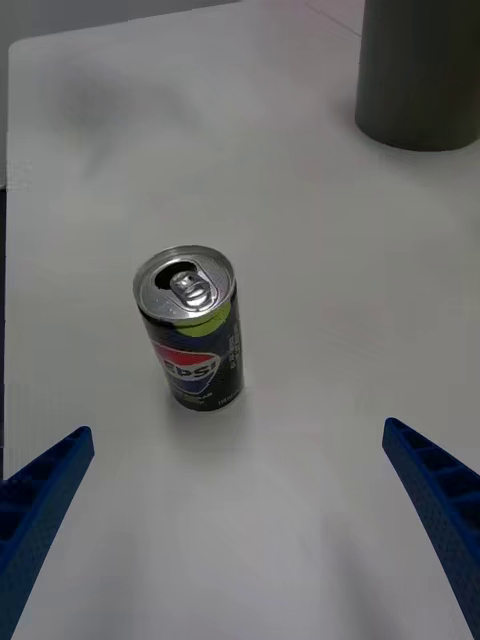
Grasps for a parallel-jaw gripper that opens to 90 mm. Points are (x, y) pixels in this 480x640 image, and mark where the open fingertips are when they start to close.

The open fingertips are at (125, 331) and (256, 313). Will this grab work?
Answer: Yes

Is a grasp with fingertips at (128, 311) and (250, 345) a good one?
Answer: Yes

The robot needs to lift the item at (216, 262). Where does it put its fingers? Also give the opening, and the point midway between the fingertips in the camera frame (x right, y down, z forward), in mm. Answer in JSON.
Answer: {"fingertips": [[124, 329], [255, 303]], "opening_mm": 73, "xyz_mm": [-25, -4, 218]}

